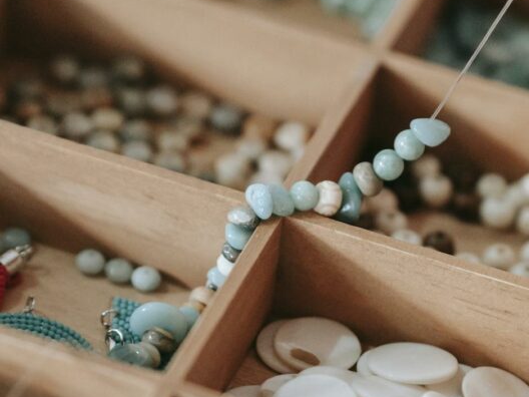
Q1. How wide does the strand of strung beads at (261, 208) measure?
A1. 7 mm

